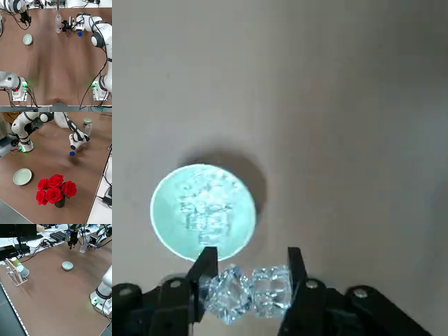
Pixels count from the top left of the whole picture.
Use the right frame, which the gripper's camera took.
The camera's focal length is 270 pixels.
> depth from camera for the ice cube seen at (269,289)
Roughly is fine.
about 0.13 m
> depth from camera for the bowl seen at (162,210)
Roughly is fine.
about 0.38 m
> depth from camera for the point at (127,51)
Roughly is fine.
about 0.36 m
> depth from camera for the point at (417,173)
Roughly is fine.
about 0.41 m
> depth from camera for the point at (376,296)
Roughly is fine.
about 0.10 m
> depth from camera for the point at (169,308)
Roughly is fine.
about 0.08 m
